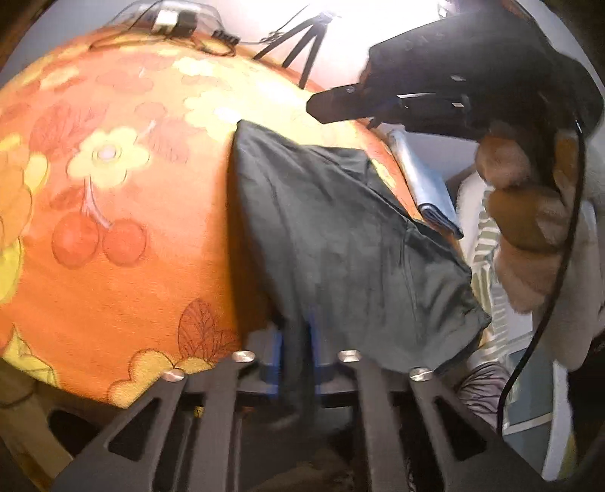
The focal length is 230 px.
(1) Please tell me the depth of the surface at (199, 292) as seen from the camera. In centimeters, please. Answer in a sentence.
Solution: The distance between the lens and the surface at (199, 292) is 12.6cm.
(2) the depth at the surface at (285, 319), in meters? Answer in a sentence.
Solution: Measured from the camera, the surface at (285, 319) is 0.126m away.
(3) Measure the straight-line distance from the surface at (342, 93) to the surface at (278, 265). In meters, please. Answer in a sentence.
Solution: The Euclidean distance from the surface at (342, 93) to the surface at (278, 265) measures 0.114m.
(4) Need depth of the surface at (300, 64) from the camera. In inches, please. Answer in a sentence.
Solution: Along the camera's viewing axis, the surface at (300, 64) is 17.6in out.
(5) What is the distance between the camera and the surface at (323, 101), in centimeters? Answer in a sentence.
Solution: In camera coordinates, the surface at (323, 101) has a depth of 12.8cm.
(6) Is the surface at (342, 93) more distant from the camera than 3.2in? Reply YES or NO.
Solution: YES
